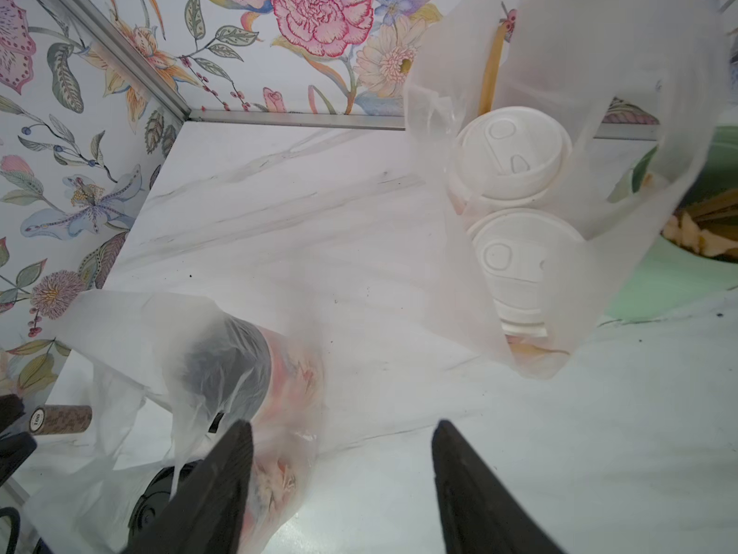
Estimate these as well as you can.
(1) In pixel coordinates where y counts downward from the top row, which of the small brown cylinder near (52, 418) or the lid near (513, 146) has the smaller y value?
1. the lid
2. the small brown cylinder
Solution: 1. the lid
(2) If this photo were rotated 90 degrees clockwise, would the lid near (513, 146) end up nearer the top or bottom?
1. bottom
2. top
Solution: 1. bottom
(3) A robot reported the small brown cylinder near (52, 418) as the less distant object compared with the lid near (513, 146). Was that report accurate?
1. no
2. yes
Solution: 1. no
